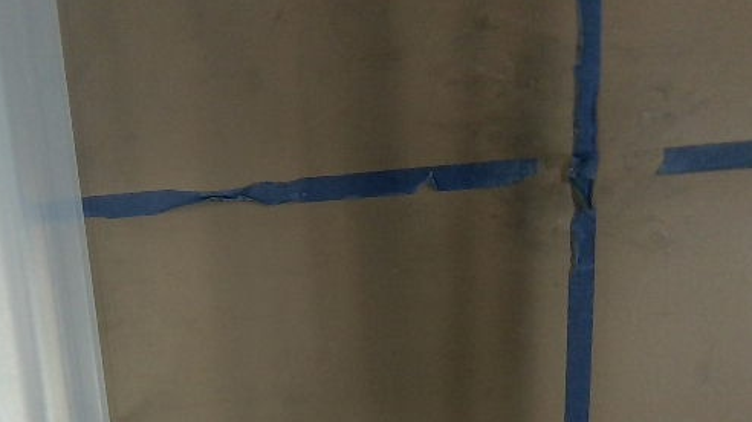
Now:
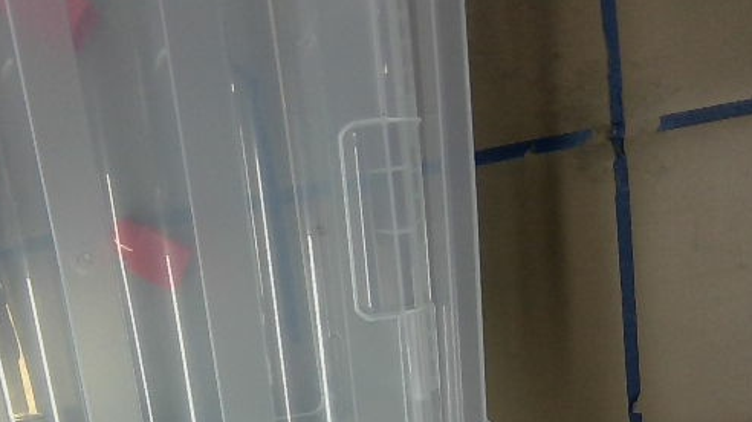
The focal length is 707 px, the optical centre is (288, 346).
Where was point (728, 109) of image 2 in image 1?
out of view
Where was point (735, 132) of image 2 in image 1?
out of view
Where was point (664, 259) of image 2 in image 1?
[644, 389]
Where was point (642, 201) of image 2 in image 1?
[616, 289]
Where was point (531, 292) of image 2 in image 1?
[412, 411]
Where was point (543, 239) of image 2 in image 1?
[438, 331]
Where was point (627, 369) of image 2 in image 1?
out of view
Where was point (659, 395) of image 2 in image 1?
out of view
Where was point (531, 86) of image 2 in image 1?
[434, 74]
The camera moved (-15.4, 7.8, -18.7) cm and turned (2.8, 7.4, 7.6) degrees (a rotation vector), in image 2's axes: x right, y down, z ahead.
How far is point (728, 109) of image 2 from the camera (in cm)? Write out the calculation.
In image 1: out of view, so can't triangulate
Estimated depth ~ 47.6 cm
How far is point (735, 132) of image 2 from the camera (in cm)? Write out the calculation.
In image 1: out of view, so can't triangulate
Estimated depth ~ 48.0 cm
